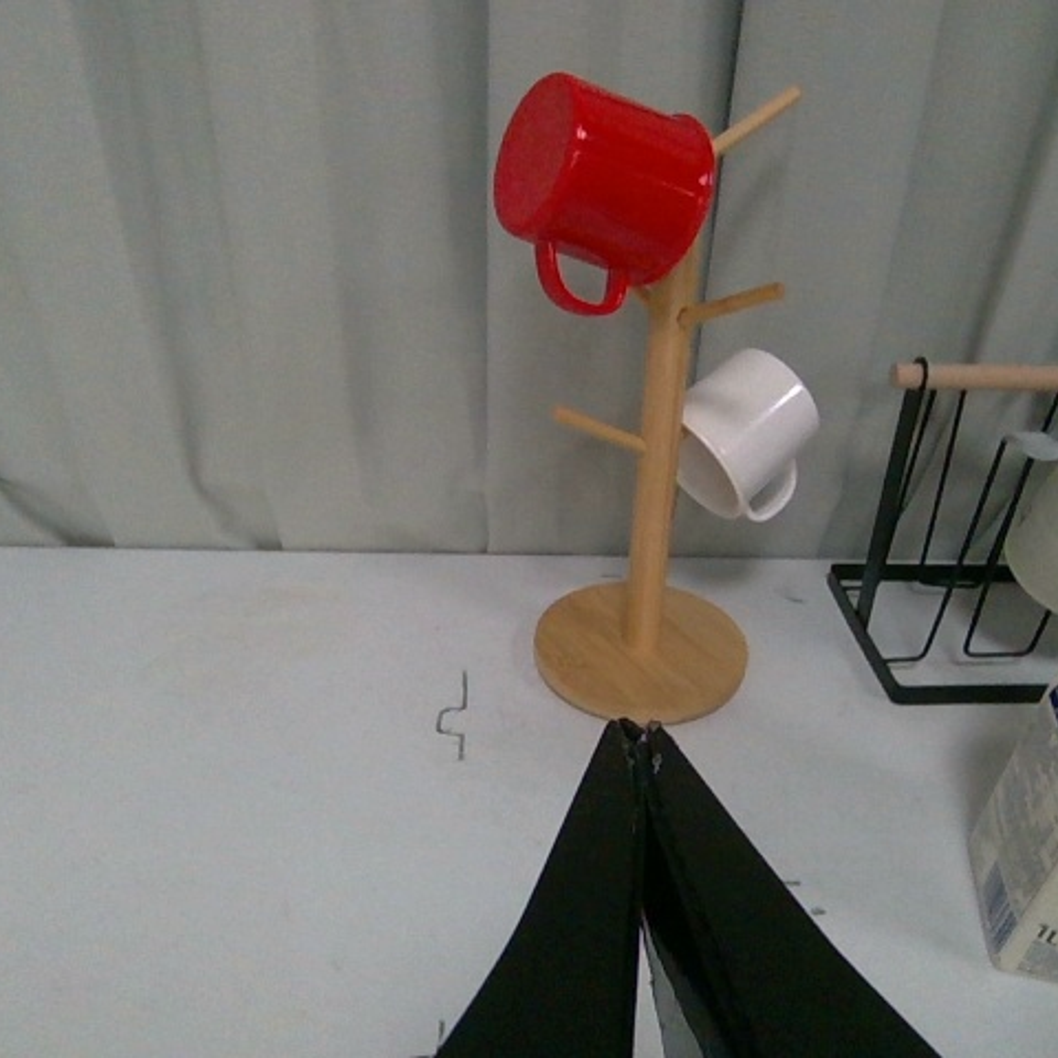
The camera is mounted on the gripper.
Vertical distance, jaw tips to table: 25.9 centimeters.
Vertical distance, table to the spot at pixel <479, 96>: 29.5 centimeters.
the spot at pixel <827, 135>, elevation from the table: 28.0 centimeters.
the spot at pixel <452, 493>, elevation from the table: 5.9 centimeters.
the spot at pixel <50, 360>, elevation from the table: 15.5 centimeters.
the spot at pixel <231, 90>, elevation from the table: 29.8 centimeters.
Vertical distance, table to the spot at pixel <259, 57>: 31.2 centimeters.
